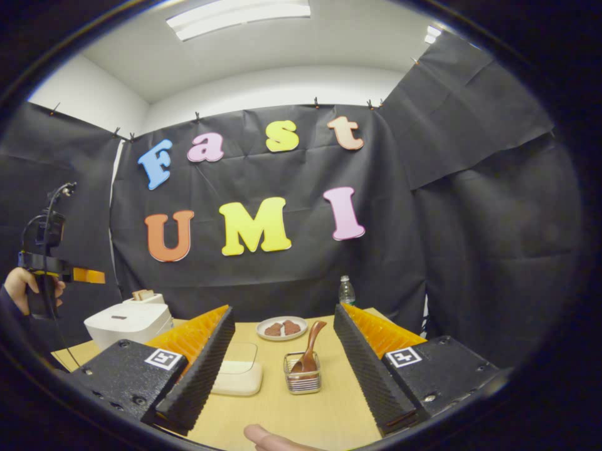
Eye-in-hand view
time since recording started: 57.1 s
How far is the bottle at pixel (x=345, y=291) from where the picture was taken? Tell me briefly.
=> The depth is 71.2 centimeters.
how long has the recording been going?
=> 57.1 seconds
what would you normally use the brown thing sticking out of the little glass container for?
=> it looks like a spoon, so it's for scooping or stirring food.
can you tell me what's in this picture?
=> a gripper with orange and black jaws reaches over a light wooden table holding a plate, a glass container with a spoon and a few other items, with colourful letters spelling "fast umi" on a black curtain behind.
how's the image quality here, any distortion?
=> it's bright and fairly clear, but there's strong fisheye distortion with dark corners.
